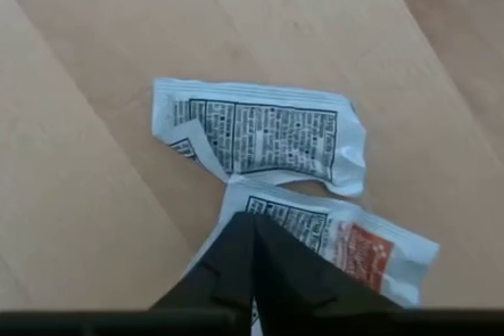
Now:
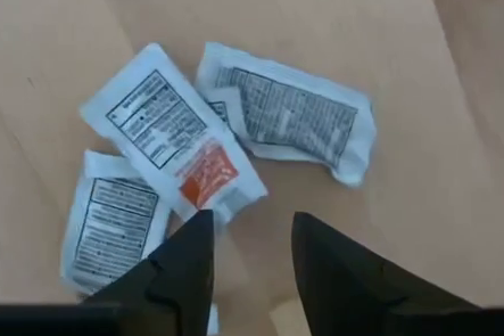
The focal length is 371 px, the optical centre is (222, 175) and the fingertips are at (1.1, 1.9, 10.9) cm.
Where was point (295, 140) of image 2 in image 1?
[276, 161]
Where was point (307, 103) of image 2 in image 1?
[279, 118]
